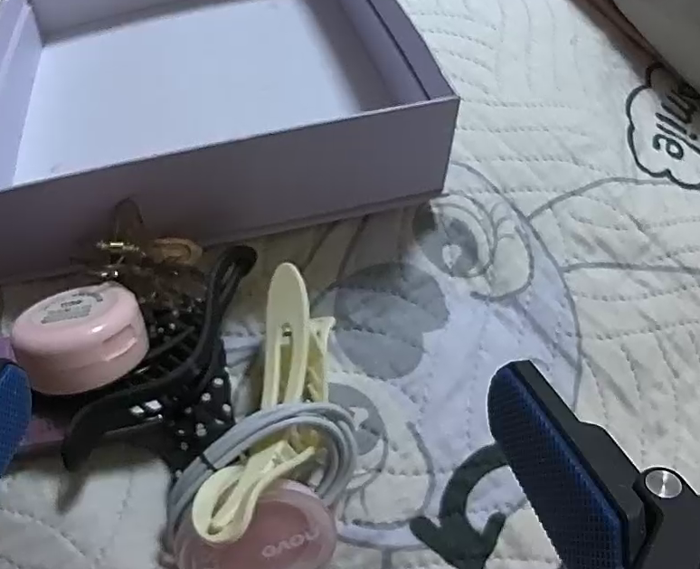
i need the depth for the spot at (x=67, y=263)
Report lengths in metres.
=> approximately 0.228 metres
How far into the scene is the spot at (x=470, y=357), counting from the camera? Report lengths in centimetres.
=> approximately 23.7 centimetres
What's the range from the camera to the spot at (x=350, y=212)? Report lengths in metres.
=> approximately 0.251 metres
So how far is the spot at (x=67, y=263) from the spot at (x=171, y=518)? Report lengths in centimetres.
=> approximately 12.5 centimetres
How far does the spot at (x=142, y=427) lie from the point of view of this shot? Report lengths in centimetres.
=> approximately 19.5 centimetres
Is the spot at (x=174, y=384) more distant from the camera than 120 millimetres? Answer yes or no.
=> yes
